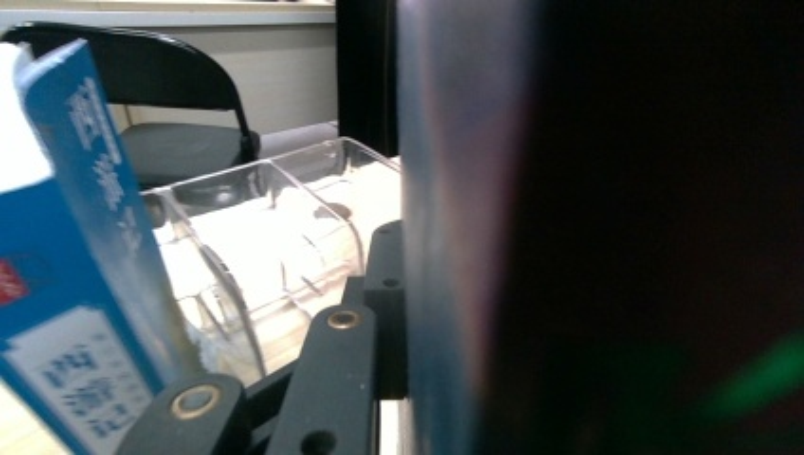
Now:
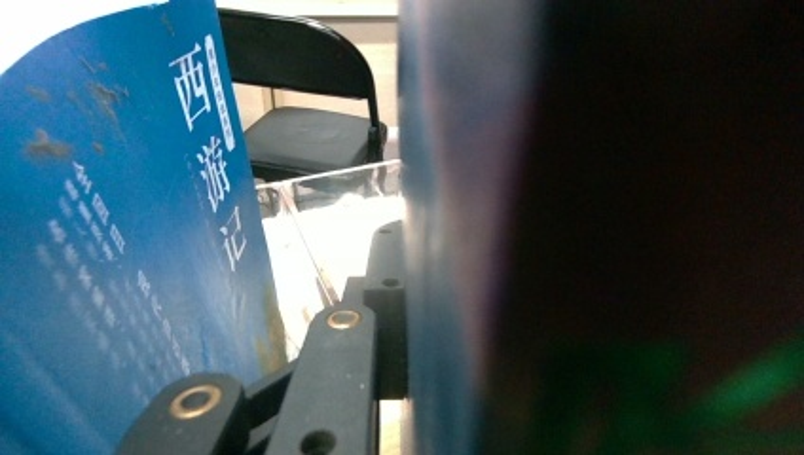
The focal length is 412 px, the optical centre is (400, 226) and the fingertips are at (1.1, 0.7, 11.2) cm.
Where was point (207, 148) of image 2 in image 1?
[99, 162]
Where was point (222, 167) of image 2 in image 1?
[114, 177]
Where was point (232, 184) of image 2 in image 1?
[124, 190]
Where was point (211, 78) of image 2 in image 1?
[96, 110]
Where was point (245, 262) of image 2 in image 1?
[143, 253]
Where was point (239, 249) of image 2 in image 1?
[137, 241]
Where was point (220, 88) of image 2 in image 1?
[105, 116]
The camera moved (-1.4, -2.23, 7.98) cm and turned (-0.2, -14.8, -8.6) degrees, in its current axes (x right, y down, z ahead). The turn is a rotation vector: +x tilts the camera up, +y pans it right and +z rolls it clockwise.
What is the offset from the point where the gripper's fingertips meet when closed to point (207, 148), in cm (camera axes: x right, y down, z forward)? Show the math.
Match in image 1: (99, 162)
Lens distortion: small
Without the rotation = (99, 162) rotated by (0.2, 14.8, 8.6) degrees = (249, 138)
Disparity in x = 249 - 207 = 42 px
Pixels from centre = 249 - 400 = -151 px
Depth = (focal length * move right - pixels from centre * move ahead) / disparity = (412 * (-1.4) - (-151) * 7.98) / 42 = (-576.8 - (-1204.98)) / 42 = 628.18 / 42 = 15.0 cm
Right of the camera = (x - centre x) * depth / focal length = (207 - 400) * 15.0 / 412 = -7.0 cm
Down from the camera = (y - centre y) * depth / focal length = (148 - 226) * 15.0 / 412 = -2.8 cm
Offset = (right, down, depth) - fingertips = (-7.0, -2.8, 15.0) - (1.1, 0.7, 11.2) = (-8.1, -3.5, 3.8) cm
Would the fingertips close on that exact spot? no
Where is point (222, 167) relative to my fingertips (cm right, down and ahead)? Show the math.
Match in image 1: (114, 177)
Lens distortion: small, but there's too little parallax to triangulate reliably
Depth: about 17.0 cm
Right of the camera = (x - centre x) * depth / focal length = (222 - 400) * 17.0 / 412 = -7.3 cm
Down from the camera = (y - centre y) * depth / focal length = (167 - 226) * 17.0 / 412 = -2.4 cm
Offset = (right, down, depth) - fingertips = (-7.3, -2.4, 17.0) - (1.1, 0.7, 11.2) = (-8.4, -3.1, 5.8) cm
Would the fingertips close on that exact spot? no
